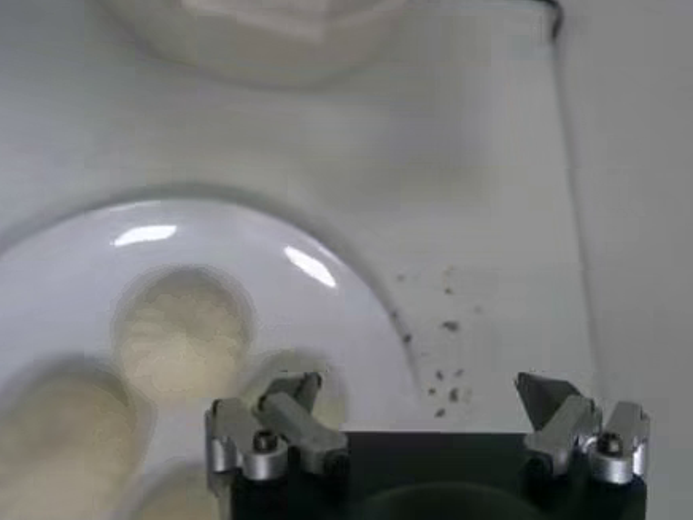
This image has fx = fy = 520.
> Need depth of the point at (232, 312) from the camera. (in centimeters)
37.6 cm.
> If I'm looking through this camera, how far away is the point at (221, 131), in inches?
16.0 in.
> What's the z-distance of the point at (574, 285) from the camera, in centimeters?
45.4 cm.
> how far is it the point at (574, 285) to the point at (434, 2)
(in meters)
0.292 m.
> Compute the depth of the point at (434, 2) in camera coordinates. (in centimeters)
47.9 cm.
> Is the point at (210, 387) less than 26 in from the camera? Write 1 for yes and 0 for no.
1
